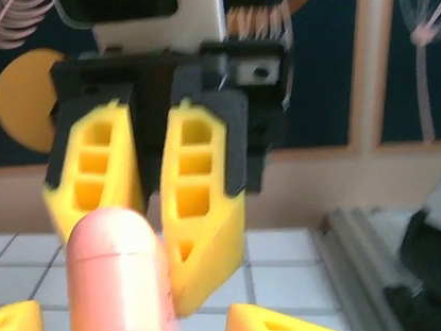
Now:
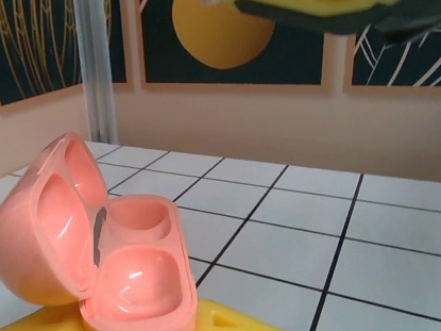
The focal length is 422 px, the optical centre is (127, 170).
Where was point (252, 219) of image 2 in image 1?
hidden
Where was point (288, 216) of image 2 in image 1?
hidden
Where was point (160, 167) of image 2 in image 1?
[10, 259]
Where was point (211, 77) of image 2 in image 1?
[43, 159]
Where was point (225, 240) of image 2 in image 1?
out of view
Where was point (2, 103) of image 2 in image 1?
out of view
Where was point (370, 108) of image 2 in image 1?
hidden
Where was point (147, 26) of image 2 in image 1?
out of view
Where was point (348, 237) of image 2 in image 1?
hidden
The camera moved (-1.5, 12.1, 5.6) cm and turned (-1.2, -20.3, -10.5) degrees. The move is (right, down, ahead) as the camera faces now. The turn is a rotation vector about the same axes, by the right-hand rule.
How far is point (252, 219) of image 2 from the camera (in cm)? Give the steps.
Same point in image 1: hidden, so can't triangulate
Estimated depth ≈ 48.3 cm
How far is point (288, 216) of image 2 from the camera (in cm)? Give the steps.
Same point in image 1: hidden, so can't triangulate
Estimated depth ≈ 48.1 cm
